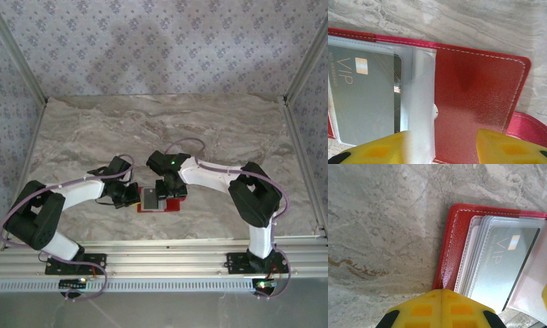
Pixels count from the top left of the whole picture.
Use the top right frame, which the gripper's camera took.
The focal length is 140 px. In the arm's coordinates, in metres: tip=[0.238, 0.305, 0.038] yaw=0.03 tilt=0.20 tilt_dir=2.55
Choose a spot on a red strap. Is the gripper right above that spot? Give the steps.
Red strap: at (534, 130)
Going straight down, the gripper lands at: (448, 120)
Offset right in the image ≈ 0.062 m
Offset up in the image ≈ -0.003 m
Image right, in the arm's axes = (cos(yaw), sin(yaw)) = (cos(0.03), sin(0.03)) = (1.000, 0.030)
Image up, in the arm's axes = (-sin(yaw), cos(yaw)) = (-0.030, 1.000)
Move = offset right × image right + offset up × image up = 0.062 × (1.000, 0.030) + (-0.003) × (-0.030, 1.000) = (0.062, -0.001) m
Target = tip + move = (0.238, 0.305) + (0.062, -0.001) = (0.300, 0.304) m
Length of the move = √(0.062² + (-0.001)²) = 0.062 m
Lined up (within 0.02 m)? 0.062 ≥ 0.02, so no
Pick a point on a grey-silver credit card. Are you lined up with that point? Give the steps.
Grey-silver credit card: at (361, 100)
Going straight down, the gripper lands at: (448, 120)
Offset right in the image ≈ -0.067 m
Offset up in the image ≈ 0.016 m
Image right, in the arm's axes = (cos(yaw), sin(yaw)) = (cos(0.03), sin(0.03)) = (1.000, 0.030)
Image up, in the arm's axes = (-sin(yaw), cos(yaw)) = (-0.030, 1.000)
Move = offset right × image right + offset up × image up = -0.067 × (1.000, 0.030) + 0.016 × (-0.030, 1.000) = (-0.067, 0.014) m
Target = tip + move = (0.238, 0.305) + (-0.067, 0.014) = (0.171, 0.319) m
Length of the move = √((-0.067)² + 0.014²) = 0.068 m
Lined up (within 0.02 m)? 0.068 ≥ 0.02, so no
